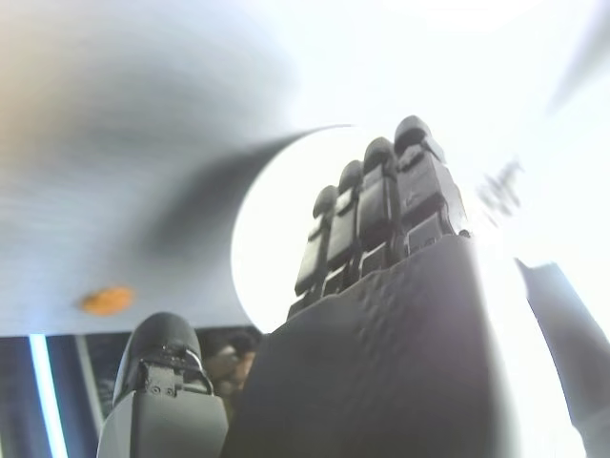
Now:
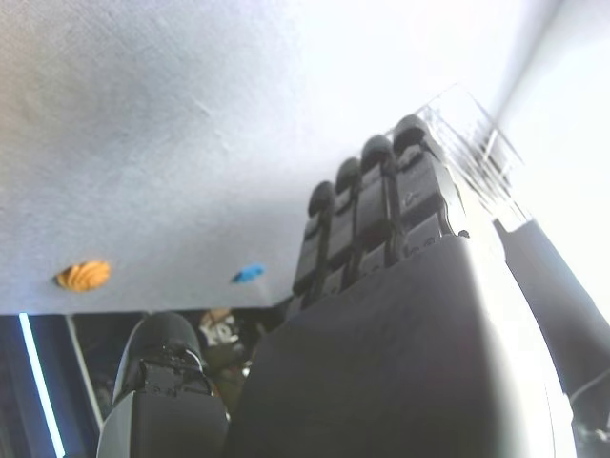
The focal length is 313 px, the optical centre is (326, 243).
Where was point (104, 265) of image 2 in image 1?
[124, 289]
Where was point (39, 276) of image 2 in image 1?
[60, 300]
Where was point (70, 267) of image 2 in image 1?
[91, 292]
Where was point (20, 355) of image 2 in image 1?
[29, 369]
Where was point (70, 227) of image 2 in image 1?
[96, 255]
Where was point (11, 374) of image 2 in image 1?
[20, 389]
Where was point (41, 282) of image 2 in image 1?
[61, 306]
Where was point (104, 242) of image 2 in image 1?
[127, 268]
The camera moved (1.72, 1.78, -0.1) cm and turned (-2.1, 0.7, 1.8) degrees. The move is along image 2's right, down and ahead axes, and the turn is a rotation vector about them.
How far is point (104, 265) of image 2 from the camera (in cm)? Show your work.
Match in image 1: (124, 289)
Lens distortion: small
Corrected for the turn = (124, 289) rotated by (2.1, -0.7, -1.8) degrees = (121, 284)
Parallax in y = 284 - 265 = 19 px
Pixels from centre = 284 - 243 = 41 px
Depth = (focal length * move down - pixels from centre * move ahead) / parallax = (313 * 1.78 - 41 * (-0.1)) / 19 = (557.14 - (-4.1)) / 19 = 561.24 / 19 = 29.5 cm
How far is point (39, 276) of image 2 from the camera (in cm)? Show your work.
Match in image 1: (60, 300)
Lens distortion: small
Corrected for the turn = (60, 300) rotated by (2.1, -0.7, -1.8) degrees = (57, 297)
Parallax in y = 297 - 276 = 21 px
Pixels from centre = 297 - 243 = 54 px
Depth = (focal length * move down - pixels from centre * move ahead) / parallax = (313 * 1.78 - 54 * (-0.1)) / 21 = (557.14 - (-5.4)) / 21 = 562.54 / 21 = 26.8 cm
